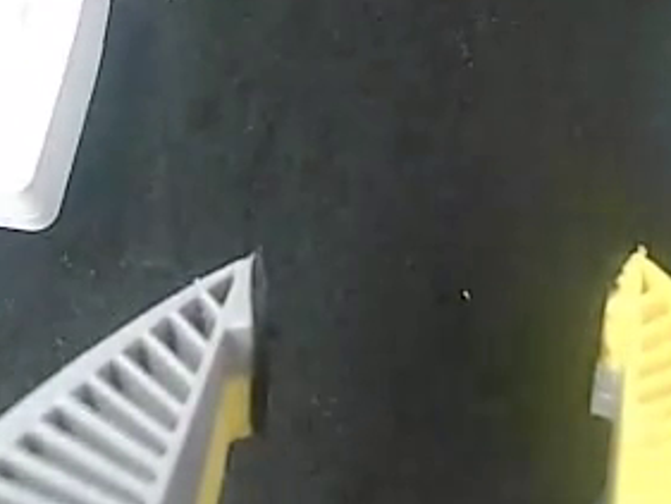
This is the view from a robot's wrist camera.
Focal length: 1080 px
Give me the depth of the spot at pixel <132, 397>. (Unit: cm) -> 10.4 cm
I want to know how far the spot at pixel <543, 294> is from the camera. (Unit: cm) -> 18.5 cm
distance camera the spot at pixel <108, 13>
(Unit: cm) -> 19.8 cm
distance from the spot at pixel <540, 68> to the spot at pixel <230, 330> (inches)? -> 4.2 in
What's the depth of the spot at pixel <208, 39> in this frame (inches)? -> 7.8 in
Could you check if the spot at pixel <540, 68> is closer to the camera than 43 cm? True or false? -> true
